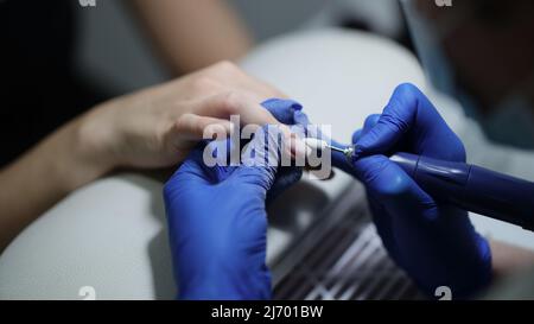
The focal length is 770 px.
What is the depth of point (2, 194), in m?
0.598
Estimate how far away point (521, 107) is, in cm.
55.7
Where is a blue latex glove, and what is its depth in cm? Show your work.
Location: (408, 205)
Opposite edges: (387, 106), (453, 296)
Apparent size = √((453 - 387)² + (296 - 106)²) = 201 px
True size ≈ 12.5 cm
Distance = focal length × true size / apparent size = 770 × 12.5 / 201 = 47.9 cm
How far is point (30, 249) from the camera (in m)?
0.506
